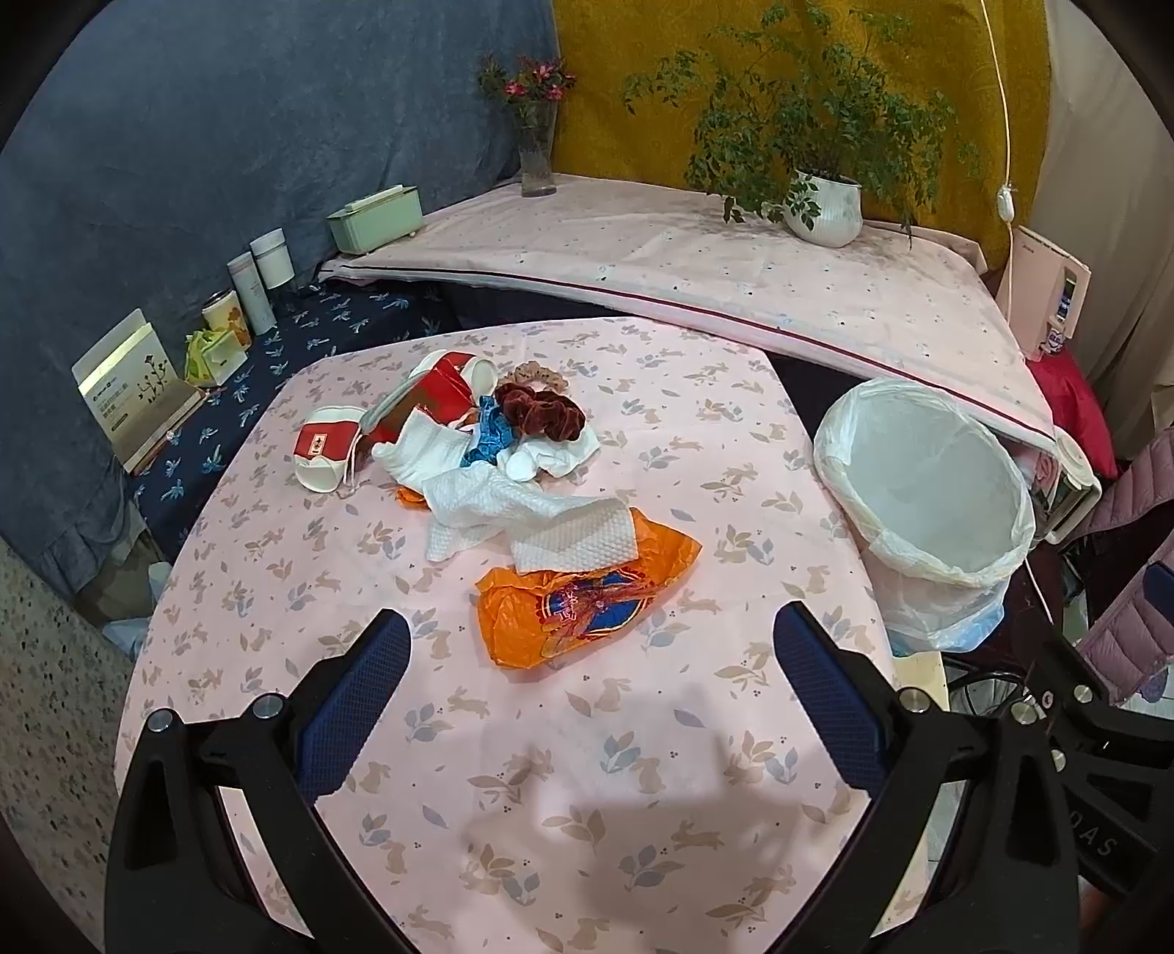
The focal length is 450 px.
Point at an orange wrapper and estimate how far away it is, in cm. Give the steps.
Position in the image: (584, 599)
Edge pixels: (481, 635), (693, 538)
Size in pixels = sqrt((693 - 481)**2 + (635 - 538)**2) = 233 px
True size ~ 15.1 cm
Distance = focal length * true size / size in pixels = 450 * 15.1 / 233 = 29.2 cm
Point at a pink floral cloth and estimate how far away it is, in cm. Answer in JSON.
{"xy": [588, 771], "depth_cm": 21.9}
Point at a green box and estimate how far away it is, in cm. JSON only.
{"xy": [375, 217], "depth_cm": 76.5}
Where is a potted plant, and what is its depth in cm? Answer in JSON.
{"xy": [822, 206], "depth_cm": 62.3}
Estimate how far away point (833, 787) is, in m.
0.191
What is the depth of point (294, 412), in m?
0.508
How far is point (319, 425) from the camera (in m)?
0.411
